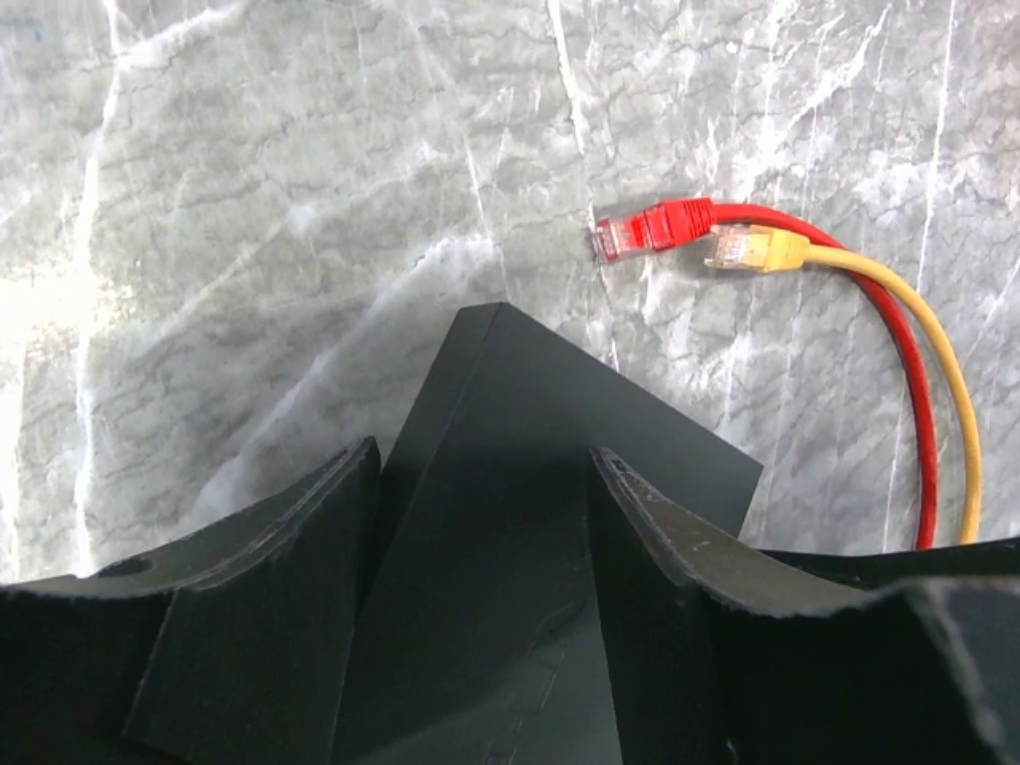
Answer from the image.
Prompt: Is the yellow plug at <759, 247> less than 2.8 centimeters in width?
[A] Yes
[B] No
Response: [A] Yes

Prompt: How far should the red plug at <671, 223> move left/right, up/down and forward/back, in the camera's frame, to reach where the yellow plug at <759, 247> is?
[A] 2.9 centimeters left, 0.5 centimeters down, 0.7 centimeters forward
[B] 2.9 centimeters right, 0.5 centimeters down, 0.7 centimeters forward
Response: [B] 2.9 centimeters right, 0.5 centimeters down, 0.7 centimeters forward

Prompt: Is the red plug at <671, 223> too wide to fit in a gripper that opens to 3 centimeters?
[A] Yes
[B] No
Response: [B] No

